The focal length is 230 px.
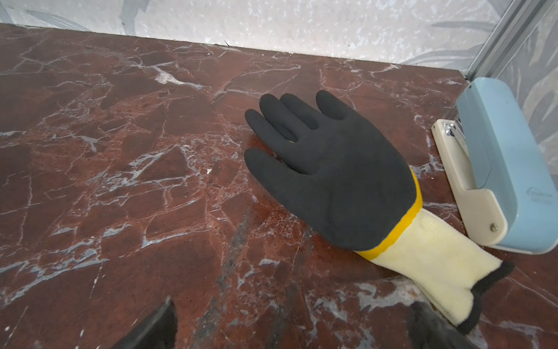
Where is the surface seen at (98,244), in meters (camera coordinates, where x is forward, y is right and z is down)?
(0.173, -0.131, 0.048)

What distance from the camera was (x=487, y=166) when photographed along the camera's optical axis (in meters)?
0.181

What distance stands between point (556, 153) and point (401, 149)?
22.7cm

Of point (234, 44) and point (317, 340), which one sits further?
point (234, 44)

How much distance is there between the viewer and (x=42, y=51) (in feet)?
1.098

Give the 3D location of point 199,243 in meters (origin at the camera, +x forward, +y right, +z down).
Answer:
(0.176, -0.059, 0.049)

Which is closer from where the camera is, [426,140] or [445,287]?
[445,287]

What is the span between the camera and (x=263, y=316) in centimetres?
14.8

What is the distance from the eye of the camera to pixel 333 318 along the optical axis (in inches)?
5.82

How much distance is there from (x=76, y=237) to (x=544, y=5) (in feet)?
1.940

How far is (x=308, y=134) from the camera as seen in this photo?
0.215 m

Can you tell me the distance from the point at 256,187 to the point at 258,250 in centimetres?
5.6

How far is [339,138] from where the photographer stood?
0.202 meters

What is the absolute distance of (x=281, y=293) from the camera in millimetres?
156

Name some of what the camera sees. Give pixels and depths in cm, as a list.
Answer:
- blue stapler [501, 172]: 16.7 cm

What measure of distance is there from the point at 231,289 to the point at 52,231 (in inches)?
5.59

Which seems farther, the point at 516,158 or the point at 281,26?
the point at 281,26

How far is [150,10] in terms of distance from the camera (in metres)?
0.387
